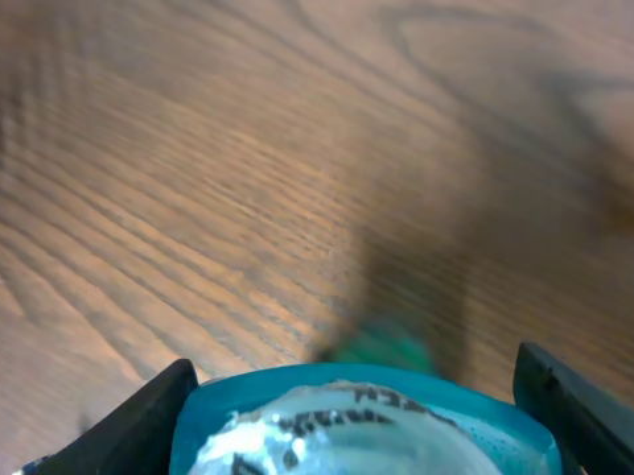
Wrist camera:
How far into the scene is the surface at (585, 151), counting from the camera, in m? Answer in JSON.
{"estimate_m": 0.233}

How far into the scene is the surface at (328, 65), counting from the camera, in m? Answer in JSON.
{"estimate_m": 0.258}

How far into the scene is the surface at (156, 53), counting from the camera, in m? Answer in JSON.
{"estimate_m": 0.266}

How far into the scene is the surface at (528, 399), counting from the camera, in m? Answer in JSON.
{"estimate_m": 0.070}

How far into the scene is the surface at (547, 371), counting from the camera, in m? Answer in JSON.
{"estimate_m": 0.074}

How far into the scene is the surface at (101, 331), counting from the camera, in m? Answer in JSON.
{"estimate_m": 0.222}

